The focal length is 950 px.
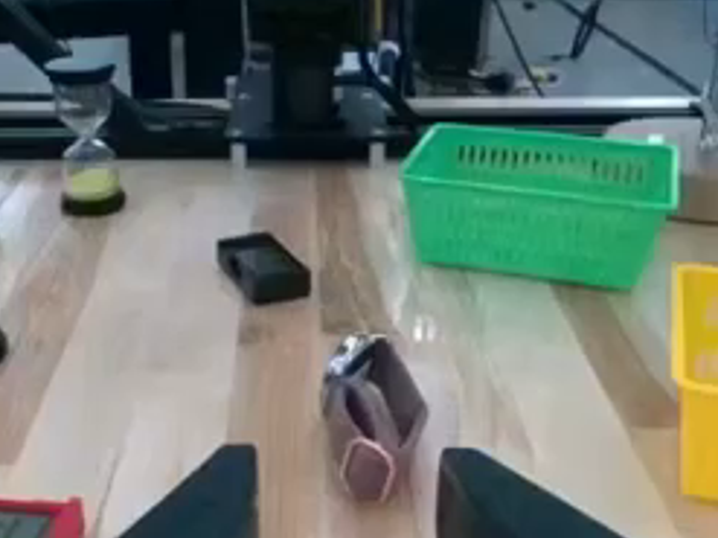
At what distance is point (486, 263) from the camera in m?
0.574

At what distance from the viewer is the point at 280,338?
1.600ft

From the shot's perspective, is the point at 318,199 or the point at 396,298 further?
the point at 318,199

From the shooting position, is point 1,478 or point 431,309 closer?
point 1,478

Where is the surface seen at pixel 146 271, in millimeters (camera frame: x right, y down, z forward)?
(-127, 2, 556)

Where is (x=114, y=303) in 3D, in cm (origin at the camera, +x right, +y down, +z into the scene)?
(-13.6, 2.0, 51.5)

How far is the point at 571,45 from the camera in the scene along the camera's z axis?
4.755m

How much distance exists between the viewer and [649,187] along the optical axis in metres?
0.608

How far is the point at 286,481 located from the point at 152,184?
1.209 ft

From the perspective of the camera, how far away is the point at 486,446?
409 millimetres

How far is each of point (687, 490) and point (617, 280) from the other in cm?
19.1

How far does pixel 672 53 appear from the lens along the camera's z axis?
4.649 meters

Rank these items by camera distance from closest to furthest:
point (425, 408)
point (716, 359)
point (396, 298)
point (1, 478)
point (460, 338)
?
1. point (1, 478)
2. point (425, 408)
3. point (716, 359)
4. point (460, 338)
5. point (396, 298)

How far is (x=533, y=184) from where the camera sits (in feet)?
2.115

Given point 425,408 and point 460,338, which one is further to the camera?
point 460,338

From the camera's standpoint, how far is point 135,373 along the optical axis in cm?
45.1

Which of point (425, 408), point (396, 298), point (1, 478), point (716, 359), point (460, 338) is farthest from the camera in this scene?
point (396, 298)

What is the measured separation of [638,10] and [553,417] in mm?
5311

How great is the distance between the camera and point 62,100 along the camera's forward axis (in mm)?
609

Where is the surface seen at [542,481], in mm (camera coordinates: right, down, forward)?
(73, 87, 389)

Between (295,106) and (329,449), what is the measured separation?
1.307ft

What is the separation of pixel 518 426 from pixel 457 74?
342.0cm
